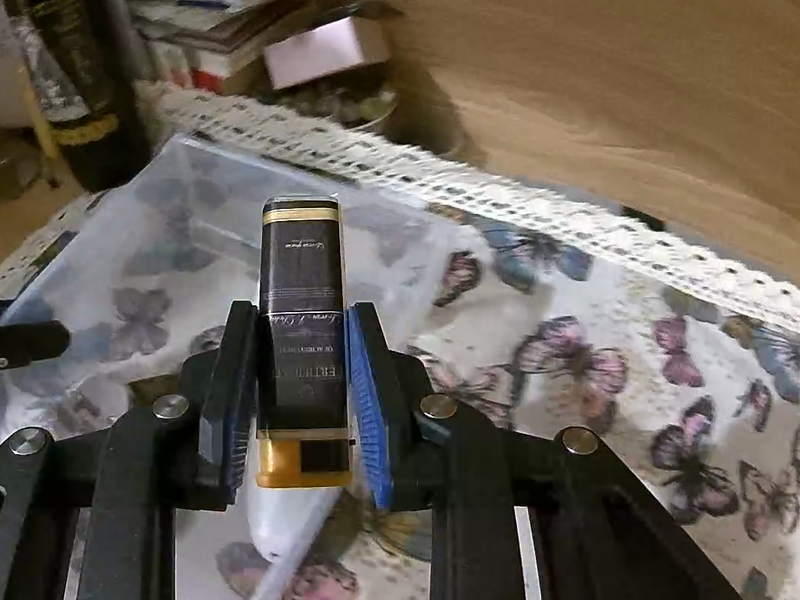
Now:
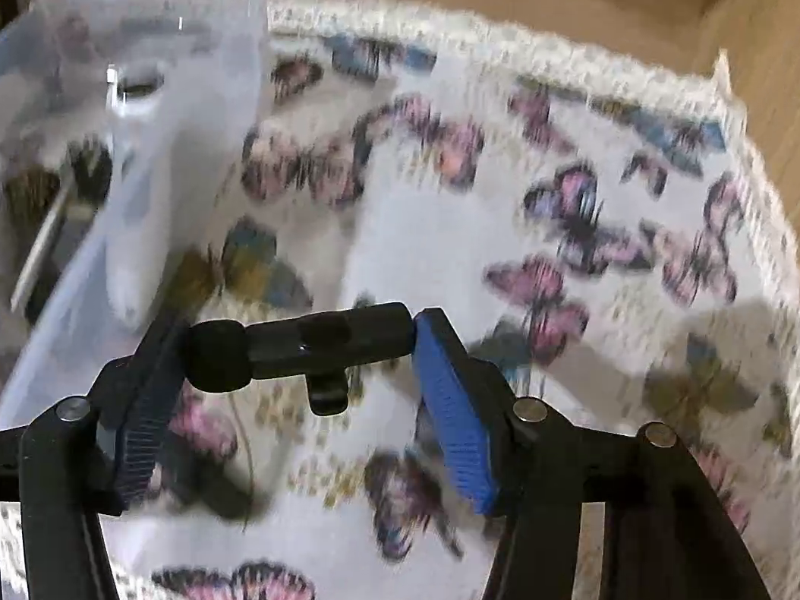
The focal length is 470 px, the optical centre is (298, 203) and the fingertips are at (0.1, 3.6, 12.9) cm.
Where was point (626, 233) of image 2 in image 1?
[726, 476]
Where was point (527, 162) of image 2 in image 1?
[661, 403]
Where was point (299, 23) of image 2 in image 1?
[460, 205]
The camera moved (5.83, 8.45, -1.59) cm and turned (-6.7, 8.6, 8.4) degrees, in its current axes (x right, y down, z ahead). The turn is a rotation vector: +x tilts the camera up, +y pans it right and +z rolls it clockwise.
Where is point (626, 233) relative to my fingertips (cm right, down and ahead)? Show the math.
Same point in image 1: (726, 476)
Lens distortion: too large to triangulate
Estimated depth ≈ 21.3 cm
Right of the camera ≈ 18.2 cm
Down from the camera ≈ 1.7 cm
From the fingertips = (right, down, depth) - fingertips = (18.2, 1.7, 21.3) - (0.1, 3.6, 12.9) = (18.1, -1.9, 8.4) cm
Between the fingers? no
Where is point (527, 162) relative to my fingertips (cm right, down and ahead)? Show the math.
Same point in image 1: (661, 403)
Lens distortion: too large to triangulate
Estimated depth ≈ 24.9 cm
Right of the camera ≈ 13.4 cm
Down from the camera ≈ -2.4 cm
From the fingertips = (right, down, depth) - fingertips = (13.4, -2.4, 24.9) - (0.1, 3.6, 12.9) = (13.3, -6.0, 12.0) cm
Between the fingers? no
